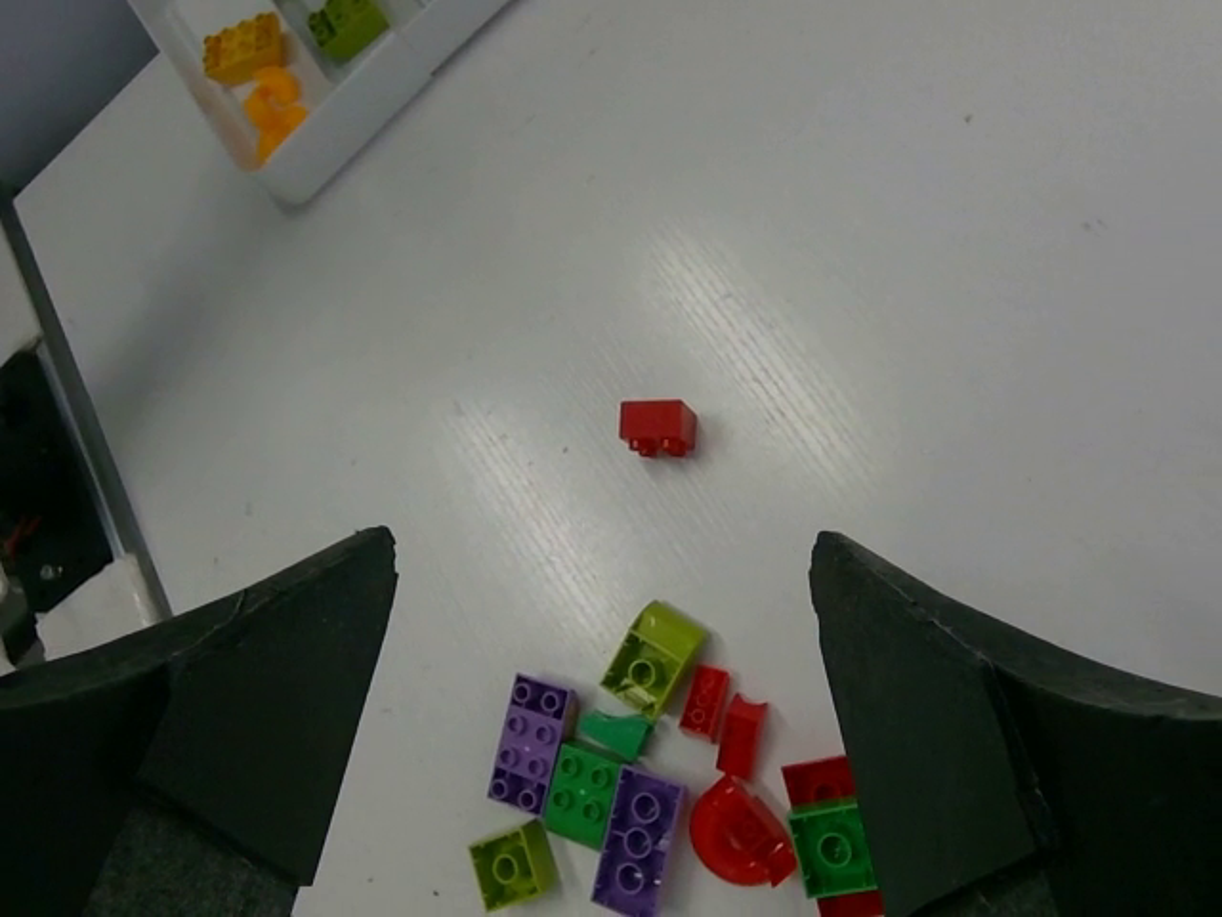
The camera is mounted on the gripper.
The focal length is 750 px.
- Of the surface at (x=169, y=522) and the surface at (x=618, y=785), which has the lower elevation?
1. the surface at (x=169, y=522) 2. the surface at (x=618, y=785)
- 1
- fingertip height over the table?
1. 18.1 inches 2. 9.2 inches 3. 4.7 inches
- 2
